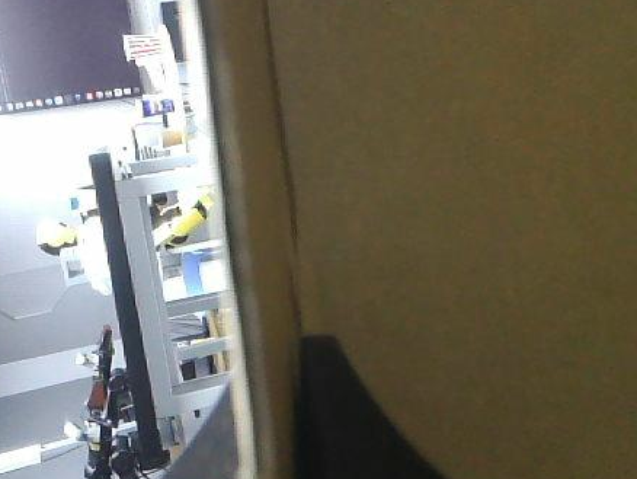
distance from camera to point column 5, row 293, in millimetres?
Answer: 5096 mm
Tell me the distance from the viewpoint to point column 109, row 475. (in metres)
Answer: 1.902 m
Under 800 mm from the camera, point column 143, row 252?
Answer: no
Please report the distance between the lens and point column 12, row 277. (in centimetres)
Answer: 508.0 cm
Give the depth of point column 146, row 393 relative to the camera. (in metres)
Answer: 1.915 m
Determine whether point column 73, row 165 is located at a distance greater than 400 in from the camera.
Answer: no
